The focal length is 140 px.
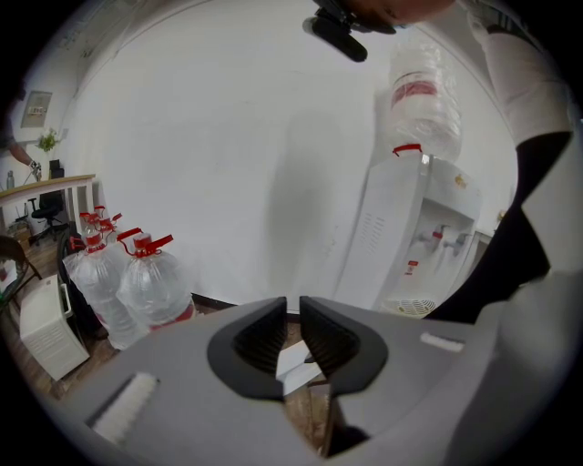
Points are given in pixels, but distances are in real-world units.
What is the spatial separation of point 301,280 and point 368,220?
37.7cm

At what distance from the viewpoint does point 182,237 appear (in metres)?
0.535

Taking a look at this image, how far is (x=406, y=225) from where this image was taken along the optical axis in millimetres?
240

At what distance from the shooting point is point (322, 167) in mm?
460

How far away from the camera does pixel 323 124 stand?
0.413 m

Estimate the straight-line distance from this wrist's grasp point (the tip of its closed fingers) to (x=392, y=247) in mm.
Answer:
278

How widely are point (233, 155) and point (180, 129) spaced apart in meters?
0.293

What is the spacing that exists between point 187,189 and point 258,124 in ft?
1.267

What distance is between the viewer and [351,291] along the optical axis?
1.486 feet

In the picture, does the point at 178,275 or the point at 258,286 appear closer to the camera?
the point at 178,275

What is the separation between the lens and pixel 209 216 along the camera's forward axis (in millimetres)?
510

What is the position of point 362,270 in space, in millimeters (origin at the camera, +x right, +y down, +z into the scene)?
(222, 131, 411)

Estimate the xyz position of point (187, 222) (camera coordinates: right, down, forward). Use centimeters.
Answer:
(-47.0, -3.6, 51.7)

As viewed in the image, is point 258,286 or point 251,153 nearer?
point 251,153

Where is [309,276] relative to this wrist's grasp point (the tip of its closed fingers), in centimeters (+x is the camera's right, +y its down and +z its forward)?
(6.0, 14.8, 47.6)

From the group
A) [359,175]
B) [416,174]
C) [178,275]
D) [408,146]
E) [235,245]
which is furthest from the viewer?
[235,245]

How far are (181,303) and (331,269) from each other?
590 millimetres

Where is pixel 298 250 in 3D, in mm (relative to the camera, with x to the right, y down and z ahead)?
(18, 82, 552)

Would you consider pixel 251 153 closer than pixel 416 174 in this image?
No

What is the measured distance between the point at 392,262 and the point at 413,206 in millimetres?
131

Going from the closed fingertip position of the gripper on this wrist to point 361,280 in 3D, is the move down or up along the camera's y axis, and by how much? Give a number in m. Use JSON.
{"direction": "down", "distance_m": 0.107}

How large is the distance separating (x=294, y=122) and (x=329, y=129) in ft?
0.413

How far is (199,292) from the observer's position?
24.44 inches

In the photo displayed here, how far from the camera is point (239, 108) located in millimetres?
389

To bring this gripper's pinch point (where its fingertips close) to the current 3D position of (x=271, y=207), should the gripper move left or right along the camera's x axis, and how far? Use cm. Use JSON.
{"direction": "left", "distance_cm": 9.0}

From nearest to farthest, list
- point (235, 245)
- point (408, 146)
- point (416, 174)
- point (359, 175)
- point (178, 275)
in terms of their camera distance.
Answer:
point (416, 174) < point (408, 146) < point (178, 275) < point (359, 175) < point (235, 245)

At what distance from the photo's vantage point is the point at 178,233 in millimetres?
530
